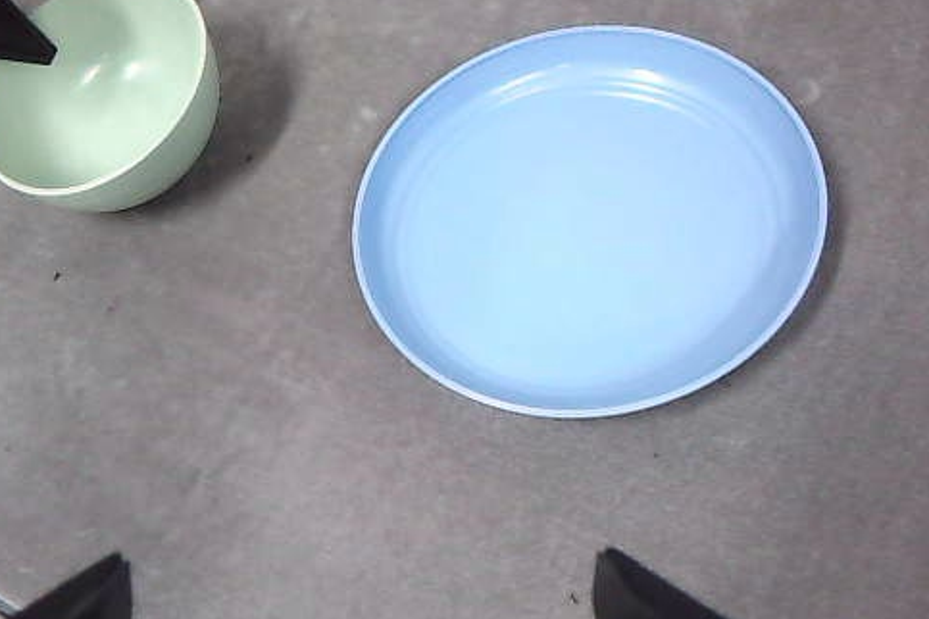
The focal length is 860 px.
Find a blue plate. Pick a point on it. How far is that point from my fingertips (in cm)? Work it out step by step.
Where the fingertips would meet: pixel (368, 580), depth ≈ 12.3 cm
Blue plate: pixel (591, 212), depth ≈ 40.0 cm
Forward = object depth - fingertip depth = 40.0 - 12.3 = 27.7 cm
Right of the fingertips ≈ 10.5 cm
Down from the fingertips ≈ -10.3 cm
Total distance = √(forward² + right² + down²) = √(27.7² + 10.5² + (-10.3)²) = 31.4 cm
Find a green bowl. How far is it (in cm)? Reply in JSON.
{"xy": [100, 129], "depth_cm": 50.2}
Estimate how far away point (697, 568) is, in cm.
33.2
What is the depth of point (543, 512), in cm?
35.6
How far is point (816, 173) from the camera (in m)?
0.359
